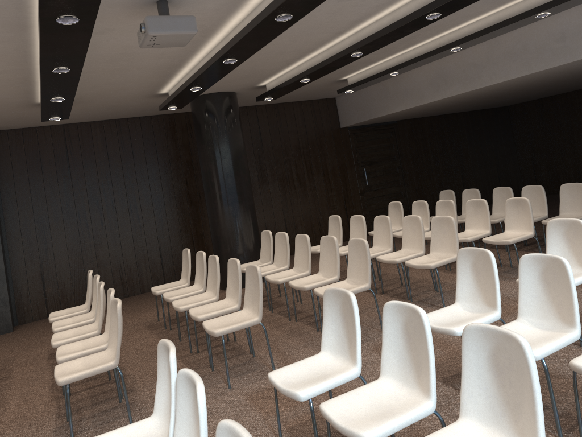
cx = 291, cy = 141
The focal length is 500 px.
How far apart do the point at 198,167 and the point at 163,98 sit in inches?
82.3

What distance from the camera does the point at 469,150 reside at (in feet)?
41.9

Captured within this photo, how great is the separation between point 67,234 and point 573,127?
37.2ft

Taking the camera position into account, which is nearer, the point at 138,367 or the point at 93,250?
the point at 138,367

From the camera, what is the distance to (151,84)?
668 centimetres

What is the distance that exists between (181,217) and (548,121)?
936cm

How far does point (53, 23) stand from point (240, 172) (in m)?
5.02

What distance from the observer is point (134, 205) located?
353 inches

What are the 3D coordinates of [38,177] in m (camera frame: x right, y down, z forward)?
(-4.23, 0.61, 8.34)

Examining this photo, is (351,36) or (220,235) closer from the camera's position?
(351,36)

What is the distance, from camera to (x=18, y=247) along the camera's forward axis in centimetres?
808

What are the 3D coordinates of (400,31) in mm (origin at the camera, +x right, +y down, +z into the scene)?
(1118, -1128, 5090)

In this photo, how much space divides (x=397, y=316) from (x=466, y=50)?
590cm

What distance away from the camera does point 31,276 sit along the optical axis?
8.11 m

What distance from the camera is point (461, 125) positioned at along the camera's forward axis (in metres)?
12.8

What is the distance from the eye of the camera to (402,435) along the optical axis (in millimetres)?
3041

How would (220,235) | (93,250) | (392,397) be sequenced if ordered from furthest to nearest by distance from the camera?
1. (93,250)
2. (220,235)
3. (392,397)

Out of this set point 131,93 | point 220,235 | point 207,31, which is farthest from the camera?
point 220,235

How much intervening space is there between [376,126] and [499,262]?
5426 mm

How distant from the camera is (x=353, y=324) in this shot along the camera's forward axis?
308 cm

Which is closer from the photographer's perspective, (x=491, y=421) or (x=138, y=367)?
(x=491, y=421)

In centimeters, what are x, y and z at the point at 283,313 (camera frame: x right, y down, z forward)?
(-9, 211, 612)

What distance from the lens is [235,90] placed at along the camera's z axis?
8212mm
